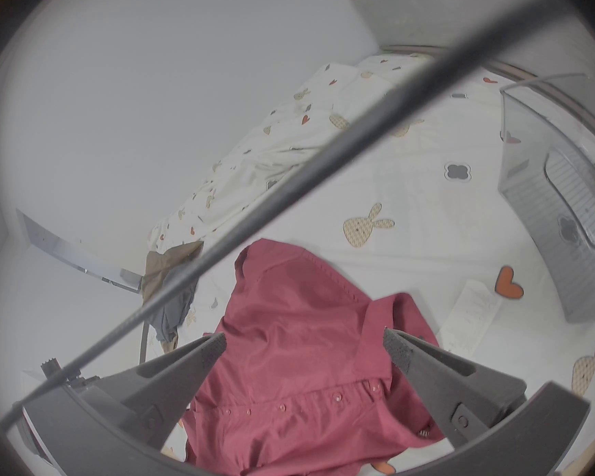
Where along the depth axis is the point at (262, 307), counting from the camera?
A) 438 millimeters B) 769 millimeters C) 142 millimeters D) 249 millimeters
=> D)
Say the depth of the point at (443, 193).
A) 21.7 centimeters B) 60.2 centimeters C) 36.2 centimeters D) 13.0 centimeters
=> A)
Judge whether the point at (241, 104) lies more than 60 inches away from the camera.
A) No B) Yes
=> A)
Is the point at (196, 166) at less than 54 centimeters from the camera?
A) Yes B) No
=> B)
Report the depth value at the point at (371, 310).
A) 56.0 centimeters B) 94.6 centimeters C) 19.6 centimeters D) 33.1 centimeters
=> C)
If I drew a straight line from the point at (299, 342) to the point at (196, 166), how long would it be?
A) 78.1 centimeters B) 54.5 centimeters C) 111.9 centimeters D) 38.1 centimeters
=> C)
